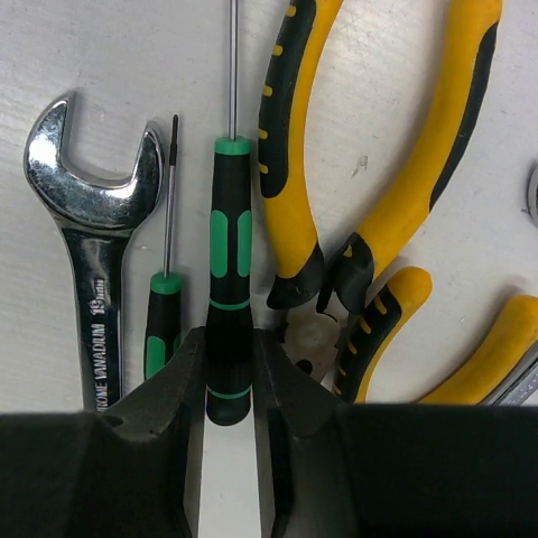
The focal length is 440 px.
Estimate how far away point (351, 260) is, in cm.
13.5
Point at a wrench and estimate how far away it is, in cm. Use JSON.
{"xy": [96, 212], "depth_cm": 12.8}
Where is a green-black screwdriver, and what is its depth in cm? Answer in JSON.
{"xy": [229, 327], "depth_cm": 14.0}
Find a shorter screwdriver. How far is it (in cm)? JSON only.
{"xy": [166, 285], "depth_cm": 13.9}
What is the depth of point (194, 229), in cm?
13.7
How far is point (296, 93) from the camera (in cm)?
11.1
